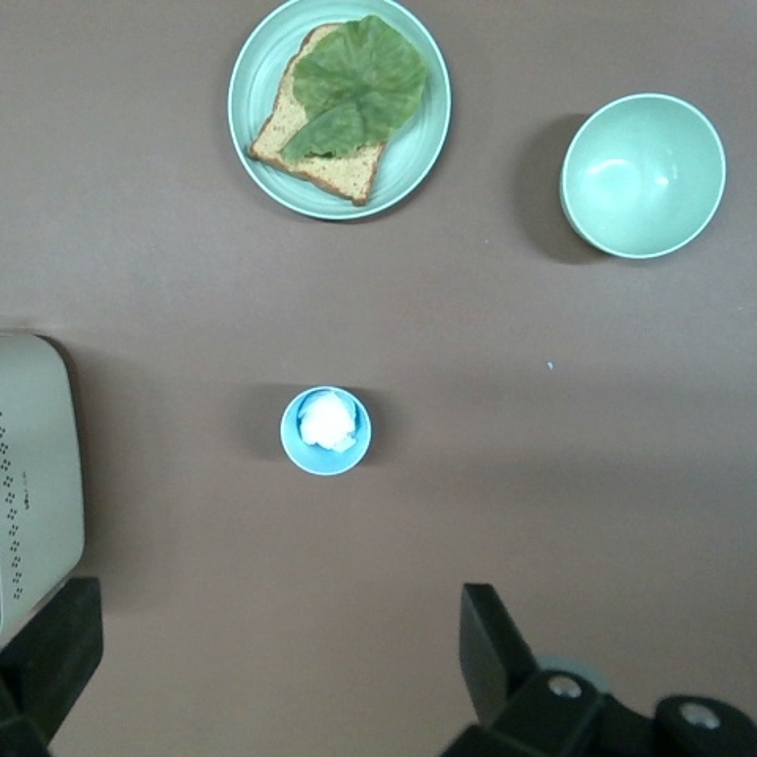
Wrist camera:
Operator: How far am I from the duller grey-blue cup at (325,432), measured at the fingertips? I need it in cm.
Robot: Roughly 40.3 centimeters
